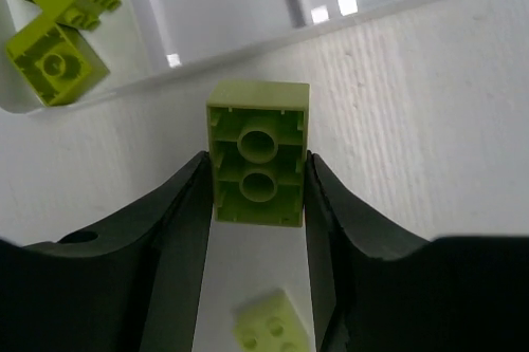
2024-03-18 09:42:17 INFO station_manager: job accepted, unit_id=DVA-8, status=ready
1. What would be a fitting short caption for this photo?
Gripper holding a green toy brick
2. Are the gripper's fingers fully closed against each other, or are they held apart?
The fingers are held apart, with a green block between them.
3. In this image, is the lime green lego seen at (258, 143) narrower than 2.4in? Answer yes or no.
Yes
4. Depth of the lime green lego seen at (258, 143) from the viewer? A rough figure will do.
I'd estimate 5in.
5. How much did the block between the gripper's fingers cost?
Can't tell from the photo
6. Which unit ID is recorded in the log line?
The log line records the unit ID DVA-8.
